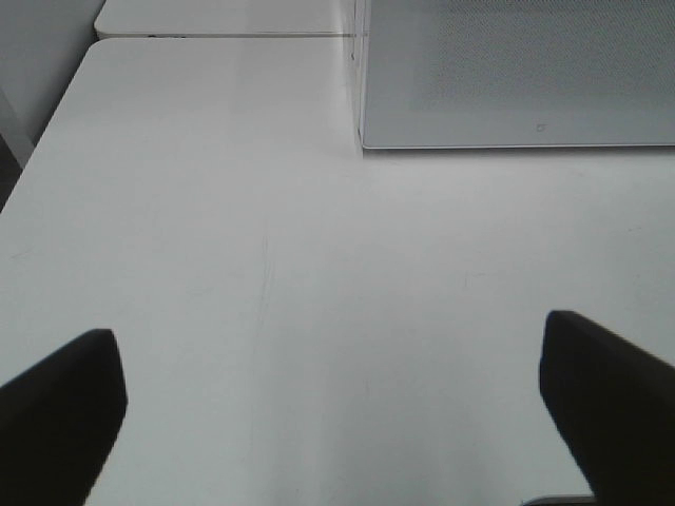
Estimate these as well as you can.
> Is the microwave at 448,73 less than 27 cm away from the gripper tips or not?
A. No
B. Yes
A
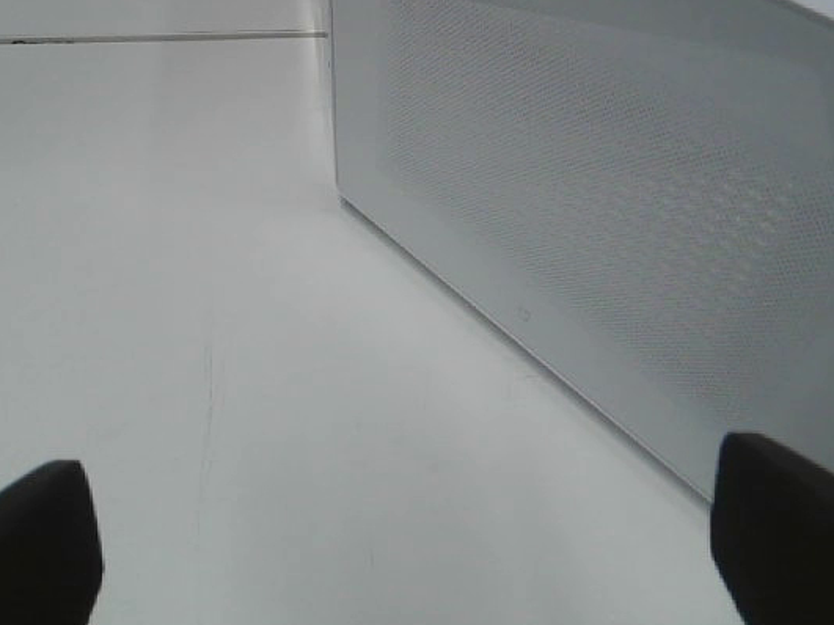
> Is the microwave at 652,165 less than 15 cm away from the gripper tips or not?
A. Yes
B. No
B
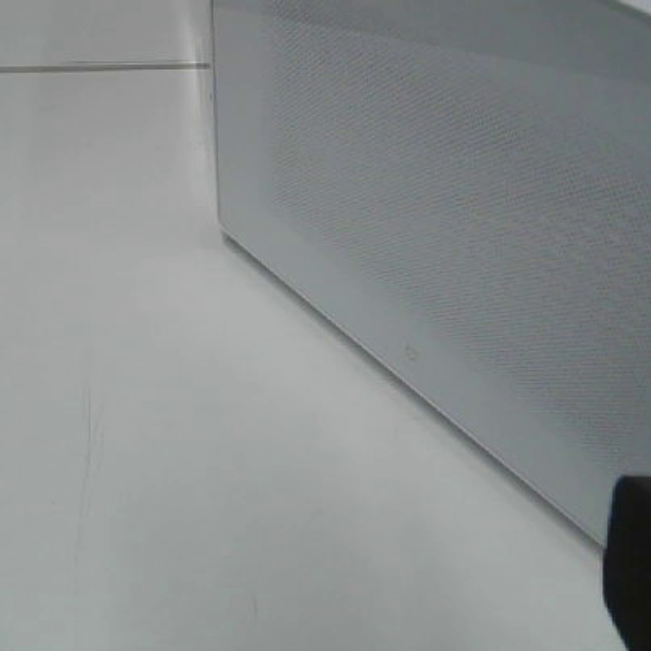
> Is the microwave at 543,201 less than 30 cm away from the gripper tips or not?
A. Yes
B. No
A
